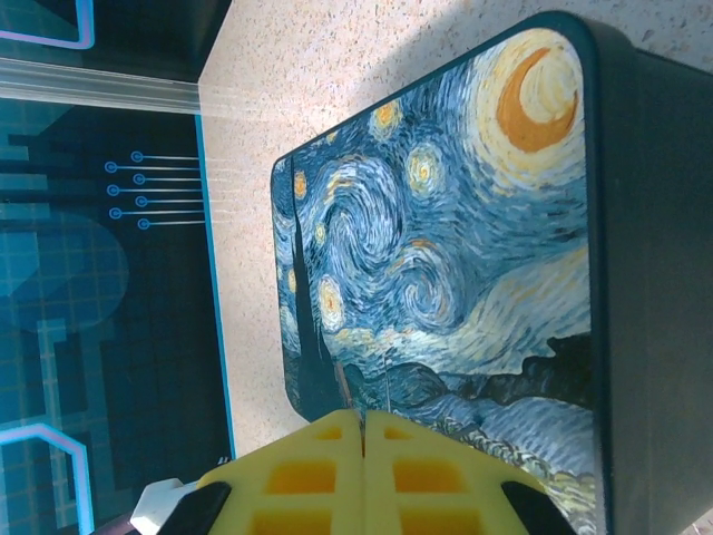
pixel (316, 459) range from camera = 2.8 in
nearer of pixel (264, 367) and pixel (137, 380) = pixel (264, 367)
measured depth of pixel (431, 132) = 4.6 in
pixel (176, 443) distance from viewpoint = 27.5 in
